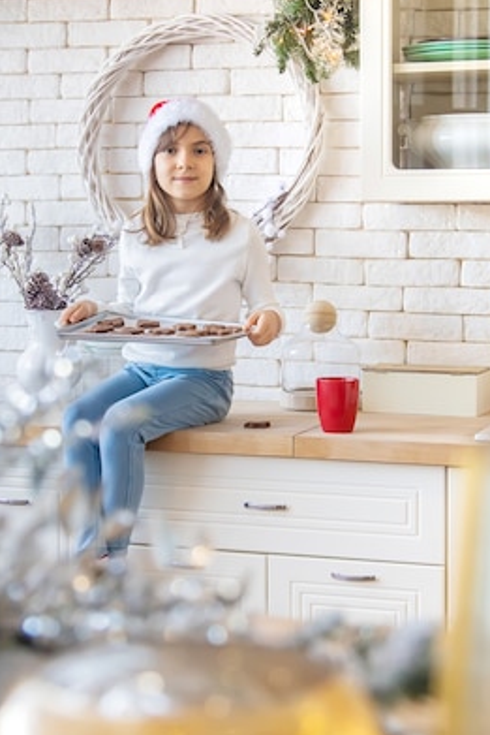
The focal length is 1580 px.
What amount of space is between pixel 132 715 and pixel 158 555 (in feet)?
0.53

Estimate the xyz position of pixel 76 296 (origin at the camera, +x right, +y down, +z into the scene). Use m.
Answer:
(-0.41, -0.17, 3.82)

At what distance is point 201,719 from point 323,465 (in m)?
2.46

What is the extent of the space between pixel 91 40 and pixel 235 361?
2.98ft

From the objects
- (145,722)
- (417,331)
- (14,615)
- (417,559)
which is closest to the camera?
(145,722)

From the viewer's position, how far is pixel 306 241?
3.77 m

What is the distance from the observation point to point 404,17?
3.36 meters

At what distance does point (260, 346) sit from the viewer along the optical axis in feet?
11.6

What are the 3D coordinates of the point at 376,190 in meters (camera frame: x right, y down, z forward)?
(0.28, -0.38, 3.38)

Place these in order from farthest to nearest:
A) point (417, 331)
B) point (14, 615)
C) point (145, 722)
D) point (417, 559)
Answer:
point (417, 331) → point (417, 559) → point (14, 615) → point (145, 722)

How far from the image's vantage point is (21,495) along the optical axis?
133 inches

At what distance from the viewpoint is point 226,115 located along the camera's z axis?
381 cm

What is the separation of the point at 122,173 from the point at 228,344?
64 centimetres

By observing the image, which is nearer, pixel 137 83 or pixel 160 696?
pixel 160 696

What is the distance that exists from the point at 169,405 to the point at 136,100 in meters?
0.96

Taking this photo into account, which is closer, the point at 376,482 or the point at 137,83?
the point at 376,482

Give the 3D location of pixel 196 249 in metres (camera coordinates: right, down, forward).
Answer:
(-0.11, -0.27, 3.57)

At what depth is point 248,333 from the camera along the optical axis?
334 cm

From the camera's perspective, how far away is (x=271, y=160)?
3.78 m

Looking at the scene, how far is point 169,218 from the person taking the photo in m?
3.61

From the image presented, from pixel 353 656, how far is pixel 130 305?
2731 mm

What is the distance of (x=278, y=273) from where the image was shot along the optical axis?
12.4ft
